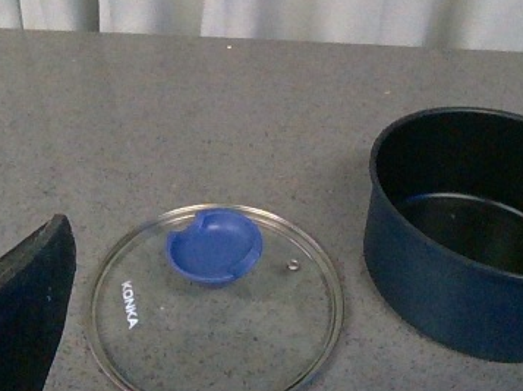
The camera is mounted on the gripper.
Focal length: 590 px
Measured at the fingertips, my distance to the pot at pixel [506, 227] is 15.6 inches.
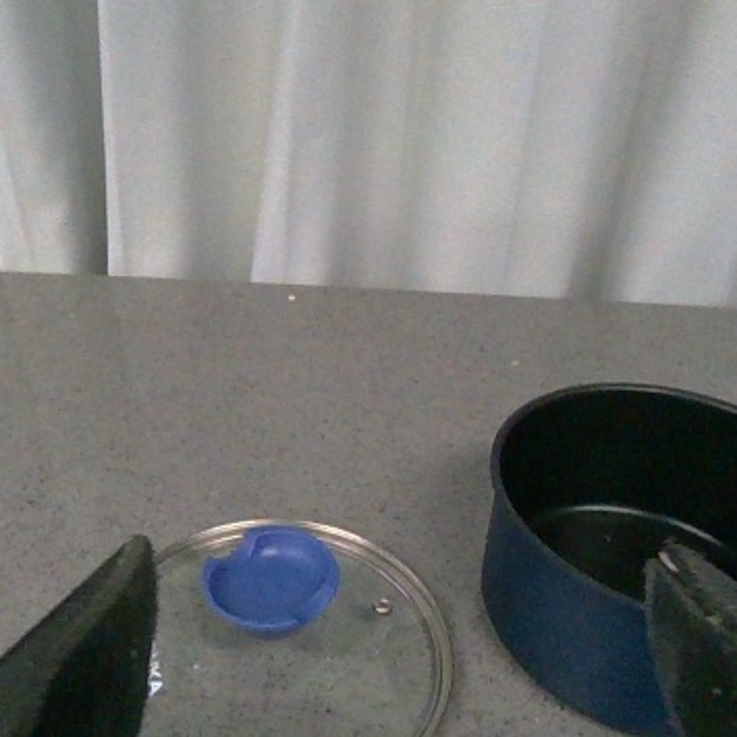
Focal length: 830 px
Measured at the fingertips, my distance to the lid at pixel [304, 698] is 11.3 inches.
